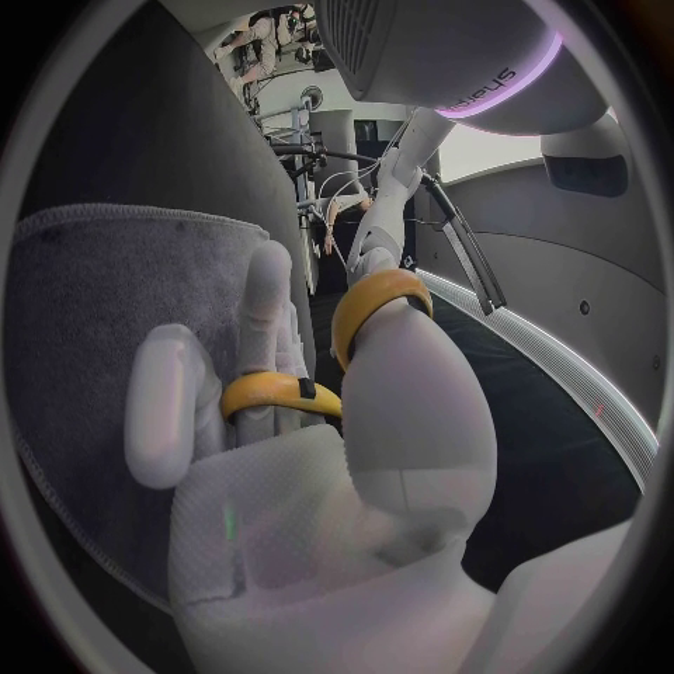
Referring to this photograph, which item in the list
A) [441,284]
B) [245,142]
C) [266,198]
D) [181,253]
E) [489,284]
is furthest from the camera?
[441,284]

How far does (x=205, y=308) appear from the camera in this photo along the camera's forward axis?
13.3cm

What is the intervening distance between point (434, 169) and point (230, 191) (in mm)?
2475

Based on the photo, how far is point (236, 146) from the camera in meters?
0.179

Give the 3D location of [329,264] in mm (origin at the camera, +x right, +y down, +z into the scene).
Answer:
(-37, -774, 2484)

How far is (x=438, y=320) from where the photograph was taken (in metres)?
1.687

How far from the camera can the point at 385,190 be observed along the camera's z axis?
0.422 meters

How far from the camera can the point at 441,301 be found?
79.45 inches

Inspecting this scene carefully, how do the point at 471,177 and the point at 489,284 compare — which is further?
the point at 471,177

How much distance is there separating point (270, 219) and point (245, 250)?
5.77 inches

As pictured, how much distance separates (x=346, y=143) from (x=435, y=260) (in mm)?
1627

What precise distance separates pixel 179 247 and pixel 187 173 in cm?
5.6

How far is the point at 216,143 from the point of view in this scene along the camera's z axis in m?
0.138

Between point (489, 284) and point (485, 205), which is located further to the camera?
point (485, 205)

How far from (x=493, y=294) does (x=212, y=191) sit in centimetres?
86.5

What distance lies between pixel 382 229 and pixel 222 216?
331 mm

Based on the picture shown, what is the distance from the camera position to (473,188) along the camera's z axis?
125.2cm

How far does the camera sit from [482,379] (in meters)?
1.042

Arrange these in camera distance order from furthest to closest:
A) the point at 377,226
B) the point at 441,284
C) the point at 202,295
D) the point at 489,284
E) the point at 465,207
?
the point at 441,284
the point at 465,207
the point at 489,284
the point at 377,226
the point at 202,295

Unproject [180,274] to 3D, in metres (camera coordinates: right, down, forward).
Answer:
(-0.106, -0.035, 0.104)

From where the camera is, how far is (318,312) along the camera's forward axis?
2.183 meters

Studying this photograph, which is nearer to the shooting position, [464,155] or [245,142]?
[245,142]

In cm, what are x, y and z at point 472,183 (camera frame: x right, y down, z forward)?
(129.9, -113.4, 124.4)
